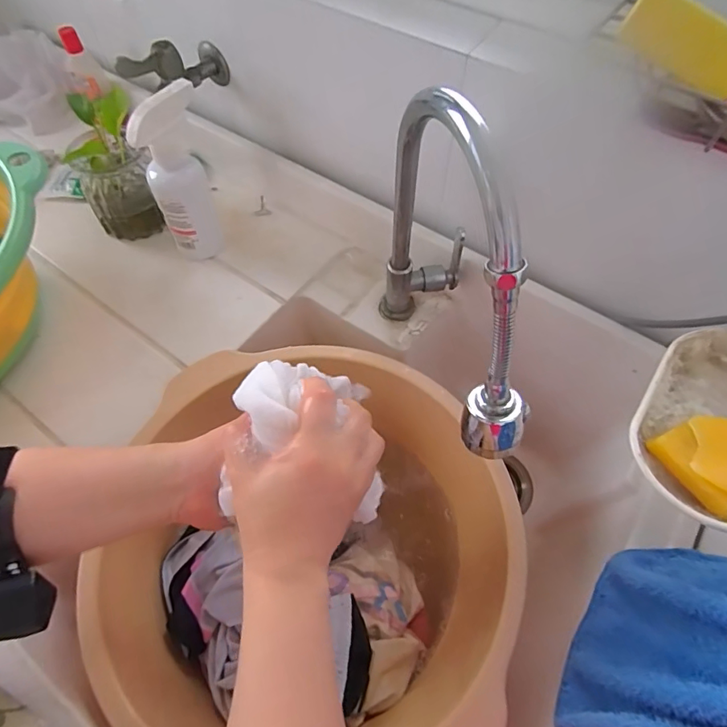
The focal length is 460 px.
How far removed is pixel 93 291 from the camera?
567 millimetres

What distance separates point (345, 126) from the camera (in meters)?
0.564

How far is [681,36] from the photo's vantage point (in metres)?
0.308

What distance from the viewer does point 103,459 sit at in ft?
1.035

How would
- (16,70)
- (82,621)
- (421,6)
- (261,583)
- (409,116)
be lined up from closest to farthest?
(261,583) < (409,116) < (82,621) < (421,6) < (16,70)

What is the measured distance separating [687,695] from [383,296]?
0.437 metres

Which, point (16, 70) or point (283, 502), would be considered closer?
point (283, 502)

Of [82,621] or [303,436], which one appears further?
[82,621]

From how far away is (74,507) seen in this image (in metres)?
0.296

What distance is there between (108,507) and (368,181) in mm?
486

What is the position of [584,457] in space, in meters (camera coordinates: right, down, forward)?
(0.285, 0.122, 0.588)

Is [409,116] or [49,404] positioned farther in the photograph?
[49,404]

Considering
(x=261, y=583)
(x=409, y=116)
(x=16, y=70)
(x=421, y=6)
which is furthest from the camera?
(x=16, y=70)

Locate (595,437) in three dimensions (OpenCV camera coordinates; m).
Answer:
(0.292, 0.094, 0.574)

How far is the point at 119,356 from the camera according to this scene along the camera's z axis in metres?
0.509

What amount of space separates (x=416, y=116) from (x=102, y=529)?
34.7 cm

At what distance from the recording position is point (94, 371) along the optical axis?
1.649ft

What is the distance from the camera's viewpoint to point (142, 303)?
1.817ft

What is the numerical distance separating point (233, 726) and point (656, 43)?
497mm

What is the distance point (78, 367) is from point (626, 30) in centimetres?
58.4

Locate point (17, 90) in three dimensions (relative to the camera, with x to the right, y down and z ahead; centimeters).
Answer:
(-55.5, -43.8, 73.0)

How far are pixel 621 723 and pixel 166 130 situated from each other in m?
0.606

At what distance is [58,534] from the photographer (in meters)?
0.291
